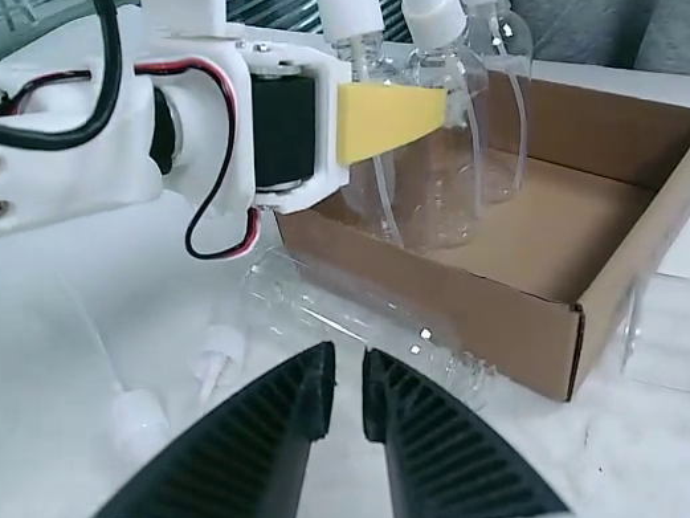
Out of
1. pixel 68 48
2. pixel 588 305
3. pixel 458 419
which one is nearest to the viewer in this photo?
pixel 458 419

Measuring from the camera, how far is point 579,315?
7.77 inches

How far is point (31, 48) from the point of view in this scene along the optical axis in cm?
66.3

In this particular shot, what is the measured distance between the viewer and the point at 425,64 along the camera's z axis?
0.24 metres

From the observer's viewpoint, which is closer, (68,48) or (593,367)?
(593,367)

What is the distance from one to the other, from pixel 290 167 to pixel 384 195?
71mm

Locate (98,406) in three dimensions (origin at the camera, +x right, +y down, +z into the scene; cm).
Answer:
(-11.0, 6.6, 27.4)

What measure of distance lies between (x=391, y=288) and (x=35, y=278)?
0.695 ft

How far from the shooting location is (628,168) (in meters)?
0.32

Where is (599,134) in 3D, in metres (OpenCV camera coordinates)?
(0.137, -0.067, 0.317)

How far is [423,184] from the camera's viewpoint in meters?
0.28

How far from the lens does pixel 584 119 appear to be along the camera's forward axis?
318 mm

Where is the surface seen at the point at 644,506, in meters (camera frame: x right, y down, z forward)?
(0.104, 0.086, 0.203)

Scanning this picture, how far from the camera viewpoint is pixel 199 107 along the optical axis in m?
0.17

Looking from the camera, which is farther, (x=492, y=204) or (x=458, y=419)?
(x=492, y=204)

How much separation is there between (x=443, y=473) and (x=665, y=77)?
15.41 inches

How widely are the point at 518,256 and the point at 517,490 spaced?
0.22 metres

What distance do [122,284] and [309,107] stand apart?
200mm

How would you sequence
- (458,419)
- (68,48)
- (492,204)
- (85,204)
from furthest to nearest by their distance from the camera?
(68,48)
(492,204)
(85,204)
(458,419)

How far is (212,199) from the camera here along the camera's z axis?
18.1cm

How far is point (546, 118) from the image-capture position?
33.3 cm

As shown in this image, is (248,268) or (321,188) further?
(248,268)

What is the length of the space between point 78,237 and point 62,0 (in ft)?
1.82
